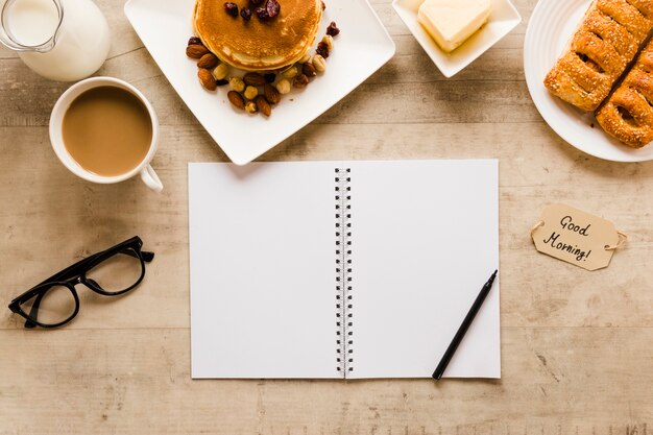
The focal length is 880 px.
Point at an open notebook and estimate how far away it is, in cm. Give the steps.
Location: (341, 268)
Opposite edges: (191, 274), (498, 262)
Size in the image = sqrt((498 - 191)^2 + (274 - 262)^2) = 307 px
Real size: about 29.7 cm
Depth = focal length * real size / size in the image = 880 * 29.7 / 307 = 85.1 cm
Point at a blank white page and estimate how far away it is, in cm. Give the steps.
Location: (262, 270)
Opposite edges: (260, 164), (266, 377)
Size in the image = sqrt((266 - 260)^2 + (377 - 164)^2) = 213 px
Real size: about 20.6 cm
Depth = focal length * real size / size in the image = 880 * 20.6 / 213 = 85.1 cm
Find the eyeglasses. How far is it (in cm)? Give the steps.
Location: (88, 273)
Opposite edges: (21, 315), (153, 252)
Size in the image = sqrt((153 - 21)^2 + (315 - 252)^2) = 146 px
Real size: about 14.2 cm
Depth = focal length * real size / size in the image = 880 * 14.2 / 146 = 85.6 cm
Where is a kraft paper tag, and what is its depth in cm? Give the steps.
Location: (577, 237)
Opposite edges: (535, 224), (621, 246)
Size in the image = sqrt((621 - 535)^2 + (246 - 224)^2) = 89 px
Real size: about 8.5 cm
Depth = focal length * real size / size in the image = 880 * 8.5 / 89 = 84.0 cm
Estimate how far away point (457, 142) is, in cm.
84.9
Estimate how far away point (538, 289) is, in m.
0.853
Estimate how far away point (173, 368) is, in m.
0.852
